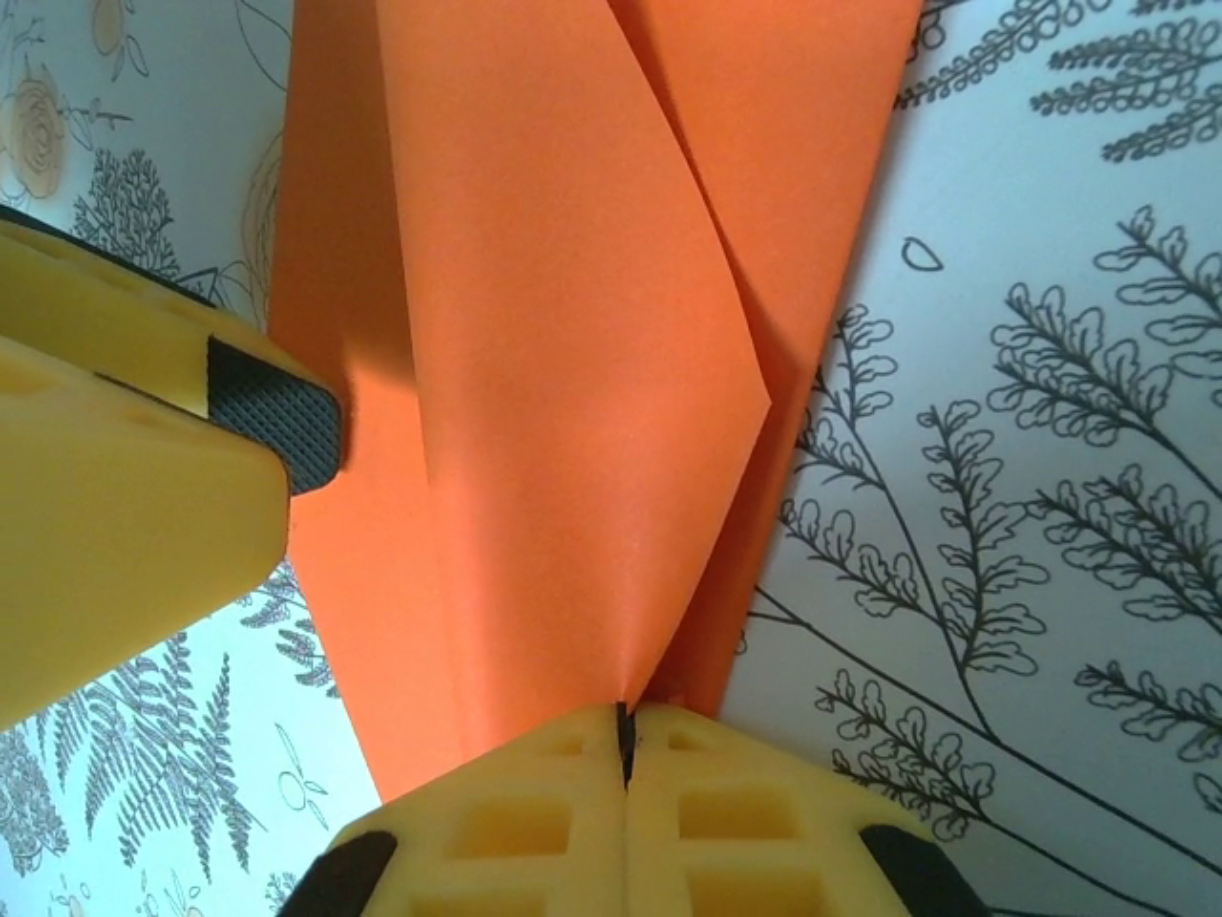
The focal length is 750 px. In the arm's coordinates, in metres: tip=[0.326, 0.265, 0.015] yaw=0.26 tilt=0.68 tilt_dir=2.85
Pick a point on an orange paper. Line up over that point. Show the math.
Orange paper: at (608, 195)
Where the gripper would land: (640, 731)
Gap right in the picture: about 0.003 m
Gap up in the picture: about 0.064 m
Picture right, in the arm's axes = (cos(yaw), sin(yaw)) = (cos(0.26), sin(0.26)) = (0.966, 0.257)
Picture up, in the arm's axes = (-sin(yaw), cos(yaw)) = (-0.257, 0.966)
Move = gap right * picture right + gap up * picture up = 0.003 * (0.966, 0.257) + 0.064 * (-0.257, 0.966) = (-0.014, 0.063) m
Target = tip + move = (0.326, 0.265) + (-0.014, 0.063) = (0.312, 0.328) m
Distance to move = sqrt((-0.014)^2 + 0.063^2) = 0.065 m
Lined up already (within 0.02 m)? 0.065 >= 0.02, so no
